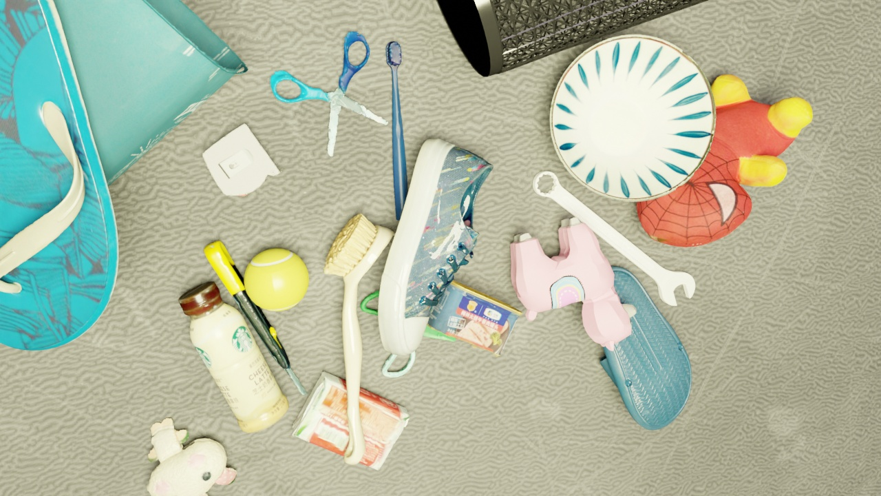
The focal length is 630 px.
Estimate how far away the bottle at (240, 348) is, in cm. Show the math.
Edges: (193, 287), (272, 425)
Actual size across the view ~ 16.8 cm
Size in the image = sqrt((272 - 193)**2 + (425 - 287)**2) = 159 px
Depth = focal length * actual size / size in the image = 630 * 16.8 / 159 = 66.6 cm
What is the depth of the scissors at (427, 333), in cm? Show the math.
Edges: (363, 298), (411, 368)
Actual size across the view ~ 9.9 cm
Size in the image = sqrt((411 - 363)**2 + (368 - 298)**2) = 85 px
Depth = focal length * actual size / size in the image = 630 * 9.9 / 85 = 73.4 cm
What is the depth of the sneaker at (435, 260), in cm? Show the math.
Edges: (460, 147), (398, 355)
Actual size across the view ~ 22.8 cm
Size in the image = sqrt((460 - 398)**2 + (355 - 147)**2) = 217 px
Depth = focal length * actual size / size in the image = 630 * 22.8 / 217 = 66.2 cm
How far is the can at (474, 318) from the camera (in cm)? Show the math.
Edges: (434, 306), (507, 339)
Actual size across the view ~ 9.2 cm
Size in the image = sqrt((507 - 434)**2 + (339 - 306)**2) = 80 px
Depth = focal length * actual size / size in the image = 630 * 9.2 / 80 = 72.5 cm
